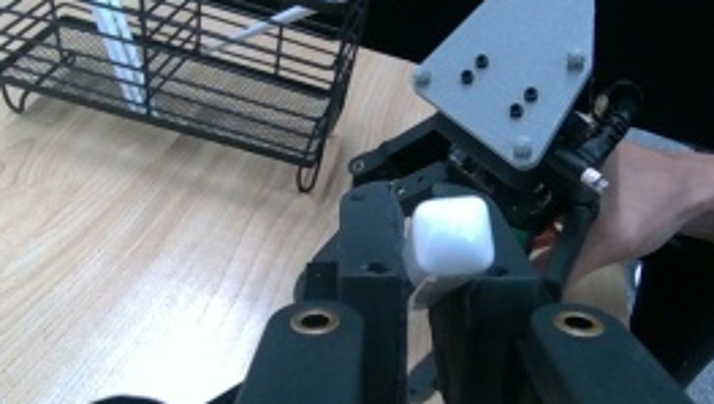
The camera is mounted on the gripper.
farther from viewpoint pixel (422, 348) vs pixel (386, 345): pixel (422, 348)
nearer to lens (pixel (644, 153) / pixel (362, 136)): pixel (644, 153)
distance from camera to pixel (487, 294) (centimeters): 8.2
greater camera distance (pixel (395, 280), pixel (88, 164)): pixel (88, 164)
